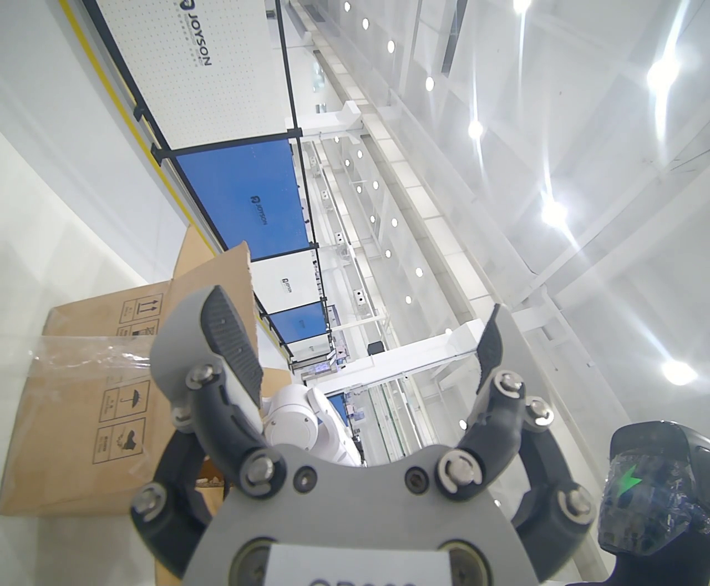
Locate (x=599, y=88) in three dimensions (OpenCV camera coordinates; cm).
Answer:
(337.9, -292.0, 339.2)

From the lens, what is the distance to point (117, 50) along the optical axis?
145.9 cm

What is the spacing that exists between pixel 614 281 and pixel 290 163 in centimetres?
500.8

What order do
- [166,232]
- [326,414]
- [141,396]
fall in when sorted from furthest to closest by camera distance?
[166,232] → [326,414] → [141,396]

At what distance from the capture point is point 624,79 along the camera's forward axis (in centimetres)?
304.7

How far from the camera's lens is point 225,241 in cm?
296.9

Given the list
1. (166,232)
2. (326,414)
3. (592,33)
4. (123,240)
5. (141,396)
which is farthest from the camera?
(592,33)

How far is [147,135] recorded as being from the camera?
1.936 metres

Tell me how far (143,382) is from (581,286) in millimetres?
5915

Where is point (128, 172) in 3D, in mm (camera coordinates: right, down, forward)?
(-1494, -765, 1602)

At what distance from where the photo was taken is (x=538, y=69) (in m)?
4.122

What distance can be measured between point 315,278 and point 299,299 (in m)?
0.601

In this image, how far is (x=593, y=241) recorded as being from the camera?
419.4 cm

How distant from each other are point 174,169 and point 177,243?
662 millimetres

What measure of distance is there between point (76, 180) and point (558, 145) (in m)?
5.952

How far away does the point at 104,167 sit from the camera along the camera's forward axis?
4.540 ft

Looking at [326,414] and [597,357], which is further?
[597,357]

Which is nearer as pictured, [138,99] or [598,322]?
[138,99]

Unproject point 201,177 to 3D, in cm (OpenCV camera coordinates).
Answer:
(-143.2, -102.6, 230.1)

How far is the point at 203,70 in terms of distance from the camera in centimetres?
168.9

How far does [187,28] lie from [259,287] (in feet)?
9.295

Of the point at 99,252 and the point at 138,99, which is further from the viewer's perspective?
the point at 138,99

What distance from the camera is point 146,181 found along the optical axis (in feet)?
5.915
